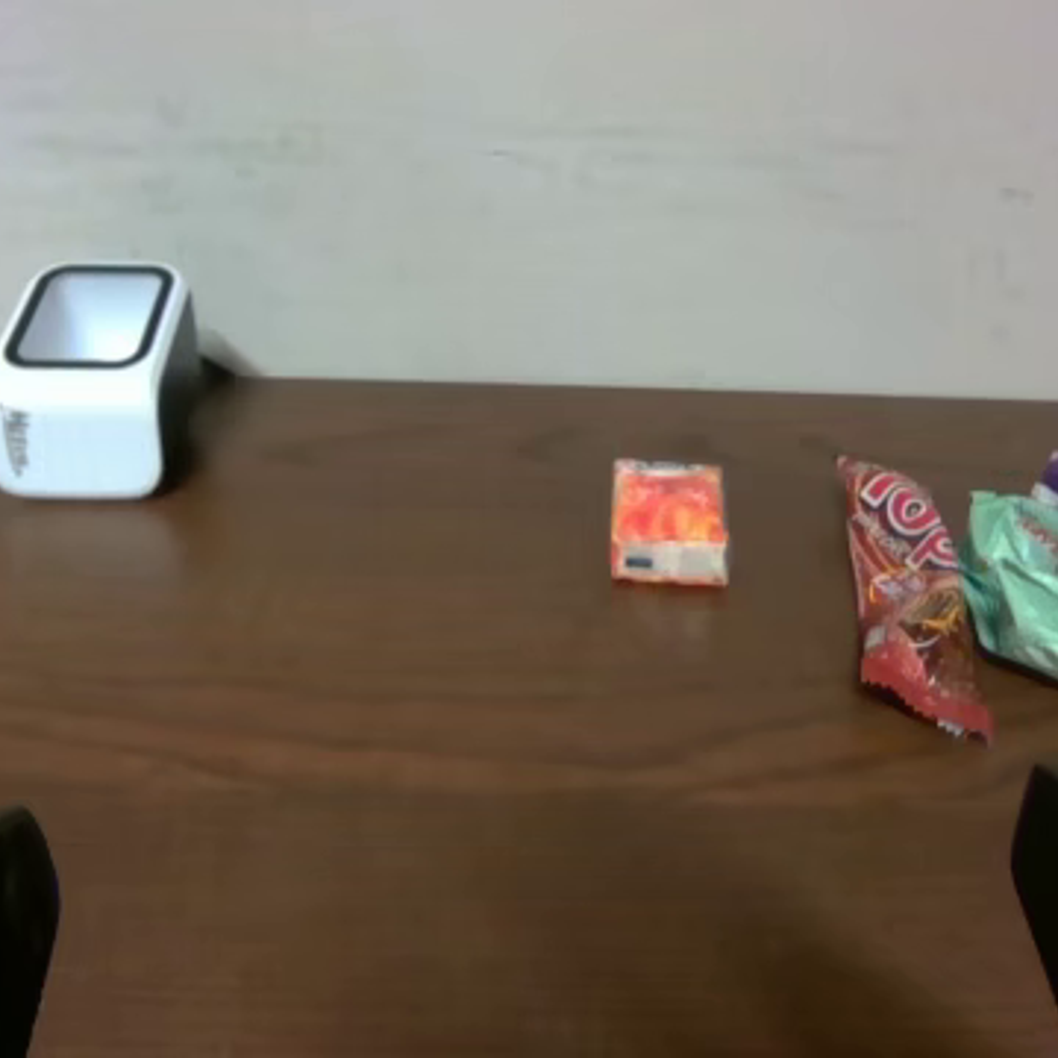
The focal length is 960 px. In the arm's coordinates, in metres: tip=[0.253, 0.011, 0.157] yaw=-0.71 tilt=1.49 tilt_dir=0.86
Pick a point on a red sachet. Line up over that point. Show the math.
Red sachet: at (912, 606)
Spot straight below the gripper: below the image
Offset right in the image ≈ 0.161 m
Offset up in the image ≈ 0.248 m
Image right, in the arm's axes = (cos(yaw), sin(yaw)) = (cos(-0.71), sin(-0.71)) = (0.758, -0.652)
Image up, in the arm's axes = (-sin(yaw), cos(yaw)) = (0.652, 0.758)
Move = offset right × image right + offset up × image up = 0.161 × (0.758, -0.652) + 0.248 × (0.652, 0.758) = (0.284, 0.083) m
New position = tip + move = (0.253, 0.011) + (0.284, 0.083) = (0.537, 0.094) m
Length of the move = √(0.284² + 0.083²) = 0.296 m
Lined up before the move (within 0.02 m)? 0.296 ≥ 0.02, so no
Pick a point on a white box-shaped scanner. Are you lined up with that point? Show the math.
White box-shaped scanner: at (95, 368)
Spot straight below the gripper: below the image
Offset right in the image ≈ -0.197 m
Offset up in the image ≈ 0.366 m
Image right, in the arm's axes = (cos(yaw), sin(yaw)) = (cos(-0.71), sin(-0.71)) = (0.758, -0.652)
Image up, in the arm's axes = (-sin(yaw), cos(yaw)) = (0.652, 0.758)
Move = offset right × image right + offset up × image up = -0.197 × (0.758, -0.652) + 0.366 × (0.652, 0.758) = (0.089, 0.406) m
New position = tip + move = (0.253, 0.011) + (0.089, 0.406) = (0.342, 0.417) m
Length of the move = √(0.089² + 0.406²) = 0.416 m
Lined up (within 0.02 m)? 0.416 ≥ 0.02, so no
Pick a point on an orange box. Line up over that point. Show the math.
Orange box: at (671, 495)
Spot straight below the gripper: below the image
Offset right in the image ≈ 0.076 m
Offset up in the image ≈ 0.328 m
Image right, in the arm's axes = (cos(yaw), sin(yaw)) = (cos(-0.71), sin(-0.71)) = (0.758, -0.652)
Image up, in the arm's axes = (-sin(yaw), cos(yaw)) = (0.652, 0.758)
Move = offset right × image right + offset up × image up = 0.076 × (0.758, -0.652) + 0.328 × (0.652, 0.758) = (0.271, 0.199) m
New position = tip + move = (0.253, 0.011) + (0.271, 0.199) = (0.524, 0.210) m
Length of the move = √(0.271² + 0.199²) = 0.336 m
Lined up before the move (within 0.02 m)? 0.336 ≥ 0.02, so no
